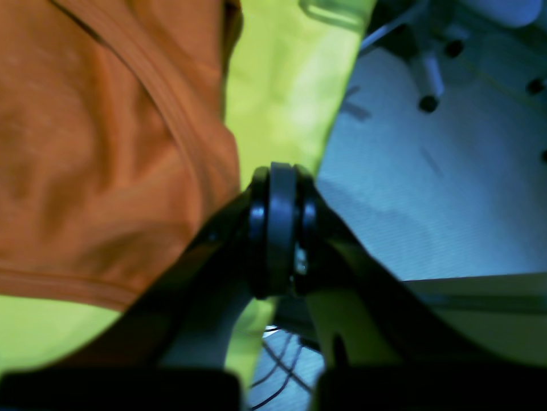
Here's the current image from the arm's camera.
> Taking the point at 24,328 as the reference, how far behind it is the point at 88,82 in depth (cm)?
4.0 centimetres
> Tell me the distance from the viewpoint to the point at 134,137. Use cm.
17.0 centimetres
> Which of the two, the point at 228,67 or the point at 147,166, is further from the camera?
The point at 228,67
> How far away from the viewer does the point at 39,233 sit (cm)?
14.9 centimetres
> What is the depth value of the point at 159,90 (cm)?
17.3 centimetres
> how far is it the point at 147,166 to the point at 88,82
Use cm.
6.0 centimetres
